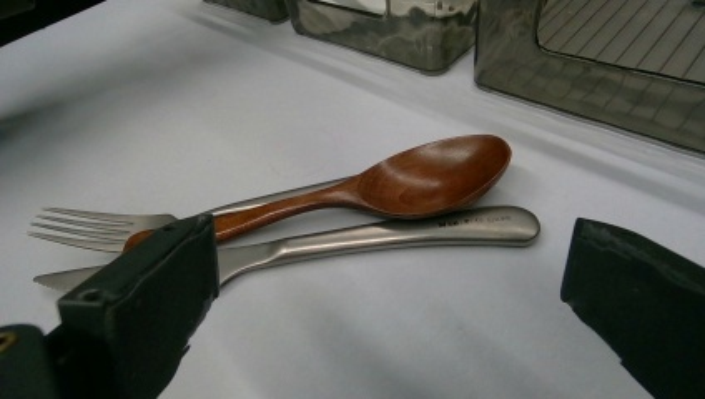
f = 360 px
Prompt: How far into the scene is the point at (258, 73), counting from the camera? Roughly is fine. Spell it out.
Response: Twenty-seven centimetres

Prompt: What's farther from the viewpoint: the point at (326, 268) or the point at (32, 45)?
Response: The point at (32, 45)

Prompt: Distance between the point at (496, 168) and the point at (617, 182) please
Roughly is fine. Spell it out.
Response: Five centimetres

